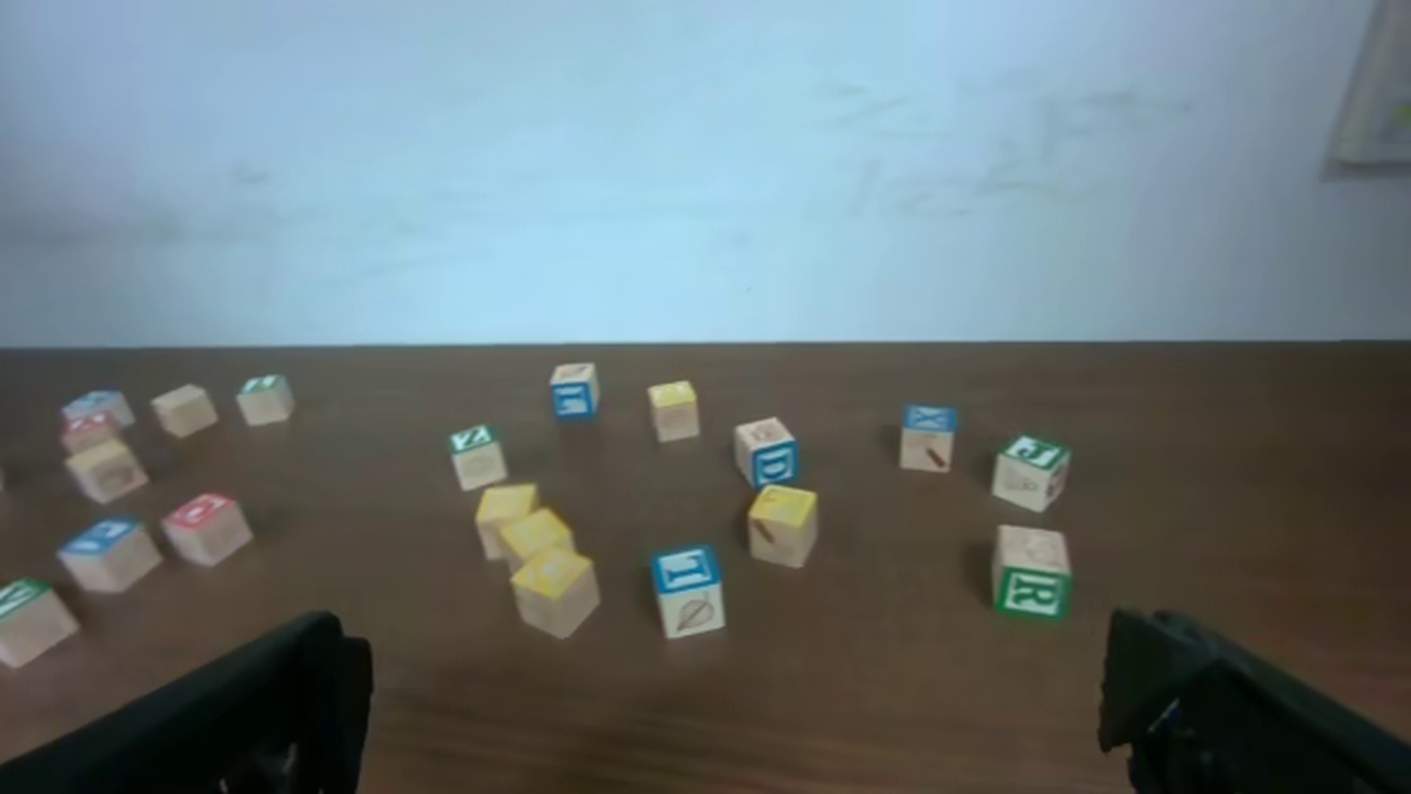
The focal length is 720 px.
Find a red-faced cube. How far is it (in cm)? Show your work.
Position in the image: (208, 530)
Edges: (192, 500), (222, 559)
Apparent span = √((222 − 192)² + (559 − 500)²) = 66 px
True span ≈ 4.2 cm
Depth = focal length × true span ÷ apparent span = 720 × 4.2 ÷ 66 = 45.8 cm
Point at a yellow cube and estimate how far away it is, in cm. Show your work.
Position in the image: (785, 506)
Edges: (782, 486), (782, 563)
Apparent span = 563 − 486 = 77 px
True span ≈ 4.2 cm
Depth = focal length × true span ÷ apparent span = 720 × 4.2 ÷ 77 = 39.3 cm
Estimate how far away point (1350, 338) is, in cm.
56.3
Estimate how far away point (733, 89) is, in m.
0.553
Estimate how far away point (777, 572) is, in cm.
39.2
